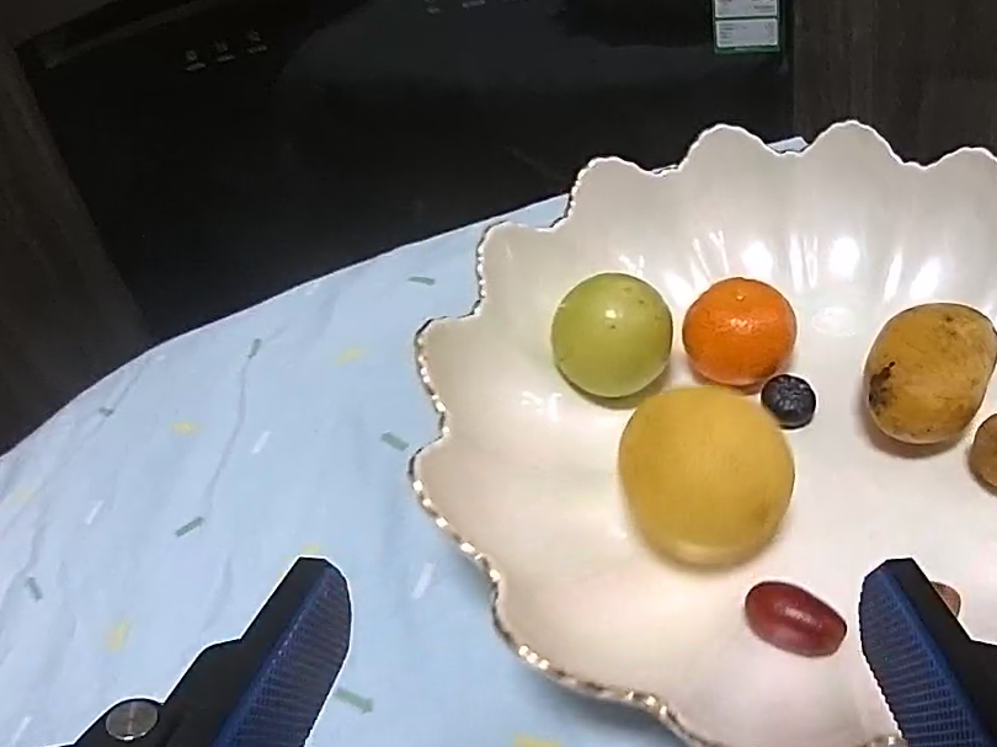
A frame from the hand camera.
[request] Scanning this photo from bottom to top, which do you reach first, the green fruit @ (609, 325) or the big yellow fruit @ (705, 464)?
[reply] The big yellow fruit.
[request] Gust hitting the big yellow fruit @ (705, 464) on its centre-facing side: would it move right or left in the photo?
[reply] Right.
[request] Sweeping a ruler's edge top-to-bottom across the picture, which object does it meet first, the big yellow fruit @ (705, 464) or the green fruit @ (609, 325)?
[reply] The green fruit.
